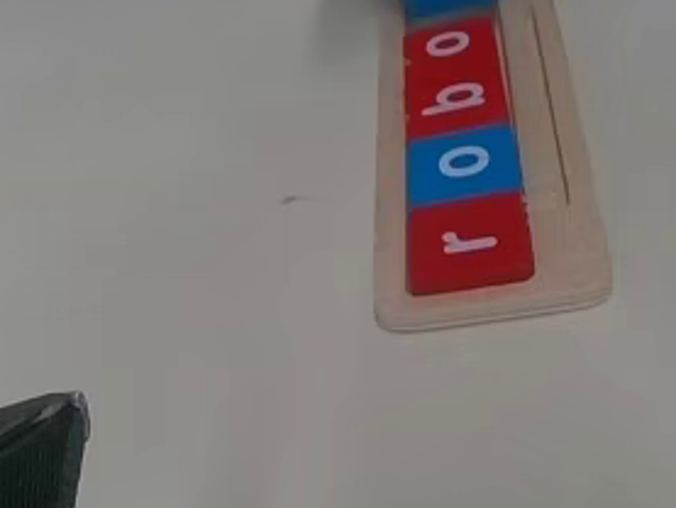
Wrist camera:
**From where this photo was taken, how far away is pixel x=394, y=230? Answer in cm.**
Somewhere near 30.2 centimeters.

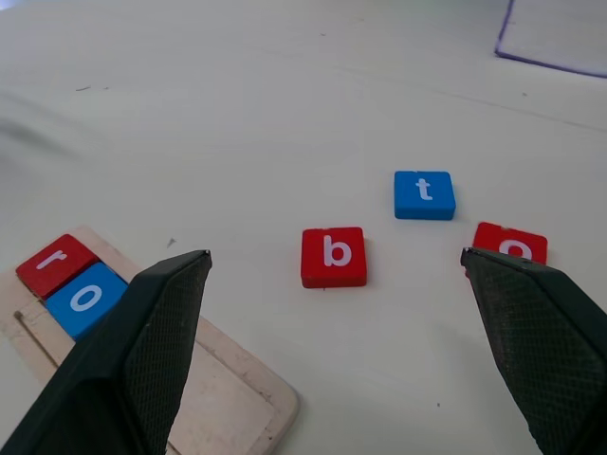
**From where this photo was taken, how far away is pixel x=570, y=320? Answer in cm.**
Somewhere near 6.4 centimeters.

